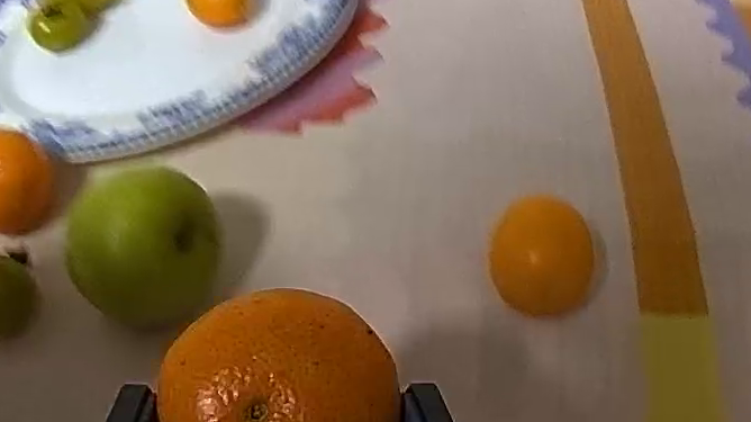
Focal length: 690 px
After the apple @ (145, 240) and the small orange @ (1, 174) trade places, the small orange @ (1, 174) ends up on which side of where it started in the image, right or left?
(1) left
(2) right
2
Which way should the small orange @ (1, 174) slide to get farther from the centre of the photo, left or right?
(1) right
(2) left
2
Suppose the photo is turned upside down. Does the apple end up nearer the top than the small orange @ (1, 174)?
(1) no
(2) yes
2
